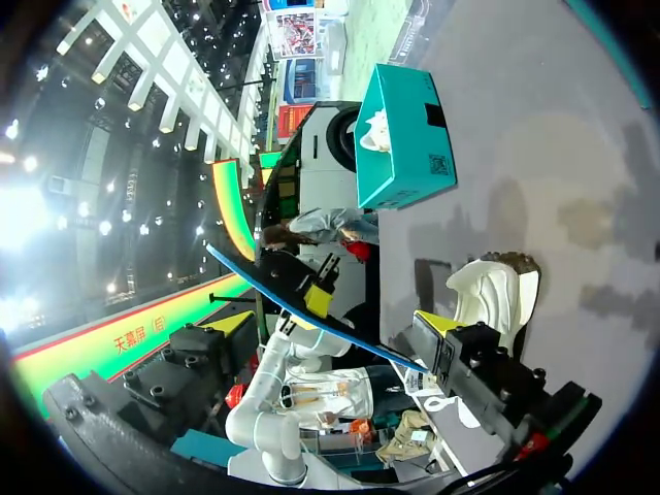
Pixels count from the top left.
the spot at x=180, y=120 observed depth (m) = 4.56
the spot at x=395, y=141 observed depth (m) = 0.37
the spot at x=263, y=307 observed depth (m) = 2.74
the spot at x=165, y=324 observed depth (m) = 4.16
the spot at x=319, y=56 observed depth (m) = 5.23
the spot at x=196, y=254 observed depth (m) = 5.89
